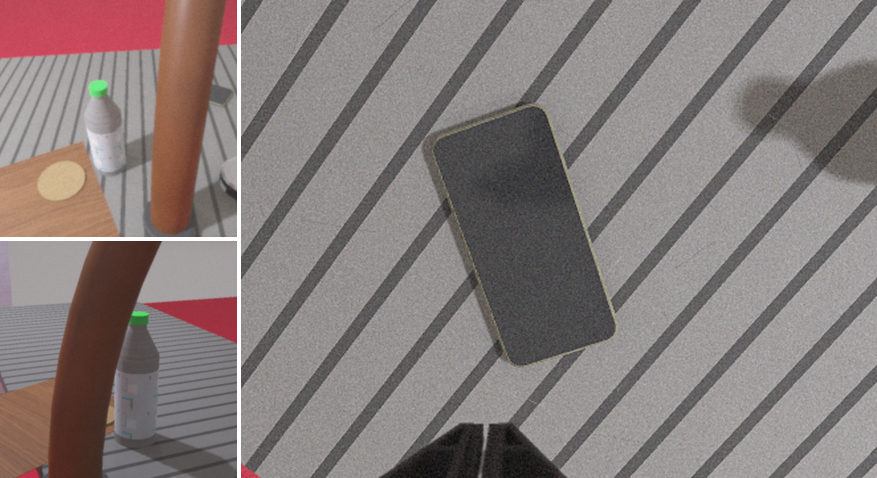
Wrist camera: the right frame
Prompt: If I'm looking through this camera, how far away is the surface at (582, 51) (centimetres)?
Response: Depth: 34.6cm.

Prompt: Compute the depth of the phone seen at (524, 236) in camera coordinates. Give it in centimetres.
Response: Maybe 35.7cm.

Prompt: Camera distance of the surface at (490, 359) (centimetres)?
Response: The surface at (490, 359) sits about 38.0cm away.

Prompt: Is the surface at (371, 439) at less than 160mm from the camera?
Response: No

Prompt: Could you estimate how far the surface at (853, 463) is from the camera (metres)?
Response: The depth is 0.401m.

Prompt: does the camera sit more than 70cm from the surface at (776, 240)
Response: No

